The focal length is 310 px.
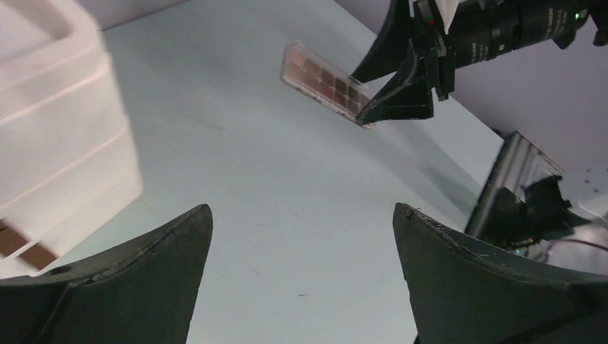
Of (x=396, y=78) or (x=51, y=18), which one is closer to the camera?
(x=51, y=18)

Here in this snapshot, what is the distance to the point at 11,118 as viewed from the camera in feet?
0.632

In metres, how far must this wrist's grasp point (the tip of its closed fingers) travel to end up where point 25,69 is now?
0.194

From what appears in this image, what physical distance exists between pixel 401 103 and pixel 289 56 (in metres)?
0.125

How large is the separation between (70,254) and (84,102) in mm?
224

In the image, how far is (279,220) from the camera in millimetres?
463

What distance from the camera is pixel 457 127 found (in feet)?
2.331

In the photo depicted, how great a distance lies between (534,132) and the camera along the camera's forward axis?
0.751 meters

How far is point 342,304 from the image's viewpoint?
0.435 meters

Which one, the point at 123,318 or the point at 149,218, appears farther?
the point at 149,218

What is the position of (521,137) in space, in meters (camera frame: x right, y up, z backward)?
(0.544, 0.089, -0.770)

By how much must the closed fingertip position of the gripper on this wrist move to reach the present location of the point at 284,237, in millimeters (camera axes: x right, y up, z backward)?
(-30, -77, -303)

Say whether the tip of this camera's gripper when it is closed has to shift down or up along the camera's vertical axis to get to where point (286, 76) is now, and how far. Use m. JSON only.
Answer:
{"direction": "up", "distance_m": 0.115}

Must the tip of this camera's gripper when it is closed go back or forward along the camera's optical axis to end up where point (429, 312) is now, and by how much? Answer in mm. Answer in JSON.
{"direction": "back", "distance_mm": 43}

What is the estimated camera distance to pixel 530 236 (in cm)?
53.3

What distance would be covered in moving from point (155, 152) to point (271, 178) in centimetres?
17.5

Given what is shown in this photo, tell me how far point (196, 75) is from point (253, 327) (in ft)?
1.359

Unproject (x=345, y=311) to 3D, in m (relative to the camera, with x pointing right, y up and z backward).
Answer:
(0.056, -0.194, -0.431)

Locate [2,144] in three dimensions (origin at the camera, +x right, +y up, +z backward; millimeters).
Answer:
(-198, 19, -199)

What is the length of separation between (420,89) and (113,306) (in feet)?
0.973

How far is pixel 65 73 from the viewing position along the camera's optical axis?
0.205 m

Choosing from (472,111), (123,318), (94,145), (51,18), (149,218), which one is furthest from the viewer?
(472,111)

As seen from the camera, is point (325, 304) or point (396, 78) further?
point (325, 304)

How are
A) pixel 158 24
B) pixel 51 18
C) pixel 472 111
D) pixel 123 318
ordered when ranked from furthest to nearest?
pixel 472 111
pixel 158 24
pixel 51 18
pixel 123 318

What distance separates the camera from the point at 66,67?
20.3cm

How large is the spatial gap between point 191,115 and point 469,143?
590 mm

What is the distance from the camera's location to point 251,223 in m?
0.446
